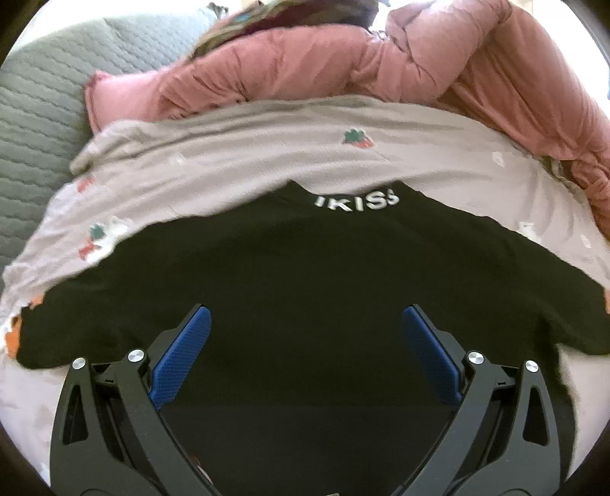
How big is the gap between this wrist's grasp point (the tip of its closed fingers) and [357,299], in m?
0.058

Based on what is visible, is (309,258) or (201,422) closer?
(201,422)

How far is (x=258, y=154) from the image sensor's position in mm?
323

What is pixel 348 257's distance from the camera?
0.199 metres

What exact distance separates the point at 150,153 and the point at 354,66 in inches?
17.57

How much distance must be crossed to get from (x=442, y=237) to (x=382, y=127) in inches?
10.25

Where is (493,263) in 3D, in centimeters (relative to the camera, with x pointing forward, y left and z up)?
(18.1, -19.0, -2.0)

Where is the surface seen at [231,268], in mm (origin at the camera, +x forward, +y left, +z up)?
(198, 64, -22)

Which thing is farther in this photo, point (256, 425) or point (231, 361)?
point (231, 361)

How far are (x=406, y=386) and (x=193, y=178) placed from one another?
337 millimetres

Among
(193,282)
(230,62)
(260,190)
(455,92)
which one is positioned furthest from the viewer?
(455,92)

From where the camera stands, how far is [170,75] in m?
0.440

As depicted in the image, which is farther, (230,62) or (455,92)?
(455,92)

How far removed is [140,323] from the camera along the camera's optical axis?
0.157 meters

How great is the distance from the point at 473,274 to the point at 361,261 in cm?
11.2

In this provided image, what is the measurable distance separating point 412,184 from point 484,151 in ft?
0.781

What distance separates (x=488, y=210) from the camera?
0.242m

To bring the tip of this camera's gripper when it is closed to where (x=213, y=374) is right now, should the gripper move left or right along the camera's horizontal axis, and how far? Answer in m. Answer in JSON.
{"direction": "left", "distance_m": 0.063}

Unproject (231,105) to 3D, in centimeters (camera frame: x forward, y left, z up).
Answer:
(39.0, 14.5, 27.1)

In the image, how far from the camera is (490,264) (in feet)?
0.595

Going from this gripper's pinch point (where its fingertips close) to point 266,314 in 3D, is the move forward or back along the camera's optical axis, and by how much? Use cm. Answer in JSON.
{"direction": "forward", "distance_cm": 3.7}

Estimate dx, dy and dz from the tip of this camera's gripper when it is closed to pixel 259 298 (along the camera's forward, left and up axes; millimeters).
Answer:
(48, 35, -8)

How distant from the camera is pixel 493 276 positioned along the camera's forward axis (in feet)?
0.568

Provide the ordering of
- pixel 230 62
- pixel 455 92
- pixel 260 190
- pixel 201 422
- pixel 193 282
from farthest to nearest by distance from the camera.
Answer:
pixel 455 92 → pixel 230 62 → pixel 260 190 → pixel 193 282 → pixel 201 422

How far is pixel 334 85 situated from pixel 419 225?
13.64 inches

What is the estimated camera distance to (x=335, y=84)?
39.0 cm

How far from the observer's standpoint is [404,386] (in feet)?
0.411
